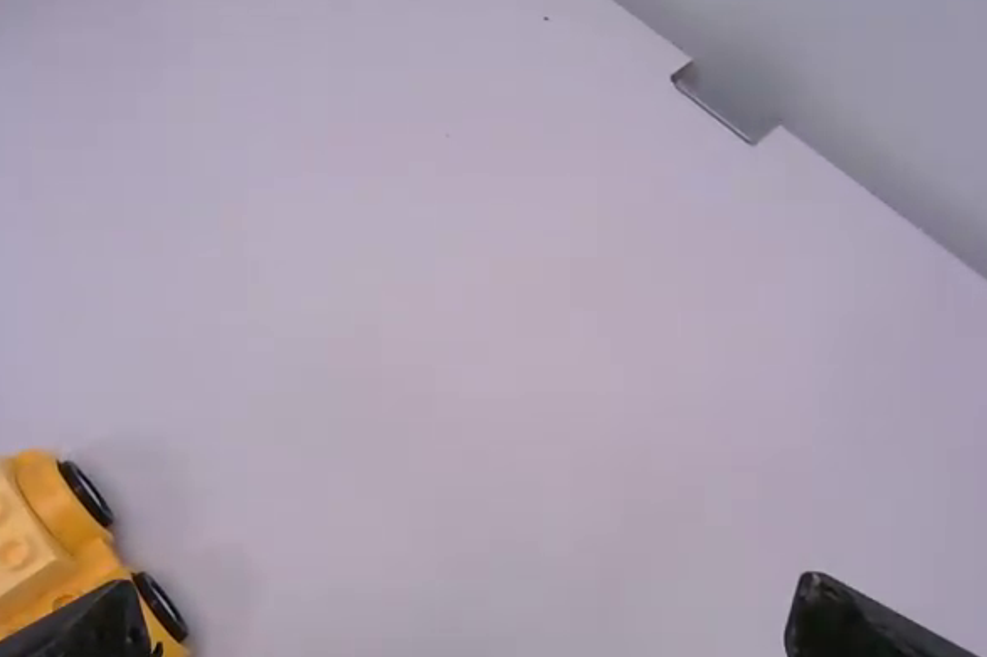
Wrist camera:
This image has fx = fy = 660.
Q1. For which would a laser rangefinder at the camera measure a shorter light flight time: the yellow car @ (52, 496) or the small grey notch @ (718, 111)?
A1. The yellow car

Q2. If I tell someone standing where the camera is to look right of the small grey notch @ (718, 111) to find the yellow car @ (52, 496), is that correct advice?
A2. No

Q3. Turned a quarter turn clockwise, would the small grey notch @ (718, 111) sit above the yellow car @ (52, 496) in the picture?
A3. No

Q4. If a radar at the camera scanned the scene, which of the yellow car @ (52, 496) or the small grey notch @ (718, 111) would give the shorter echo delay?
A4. The yellow car

